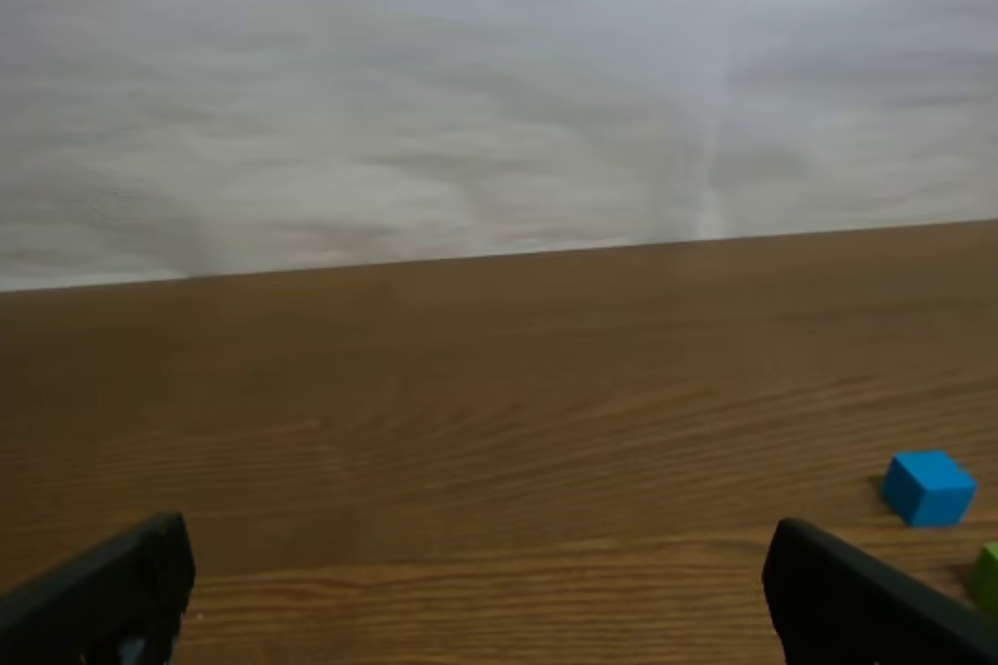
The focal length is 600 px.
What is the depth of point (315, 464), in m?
0.37
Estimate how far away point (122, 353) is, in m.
0.49
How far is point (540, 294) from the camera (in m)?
0.56
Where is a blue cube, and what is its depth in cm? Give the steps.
Position in the image: (930, 488)
Edge pixels: (928, 451), (928, 525)
Span in pixels = 525 - 451 = 74 px
Real span ~ 3.7 cm
Depth = focal length * real span / span in pixels = 600 * 3.7 / 74 = 30.0 cm
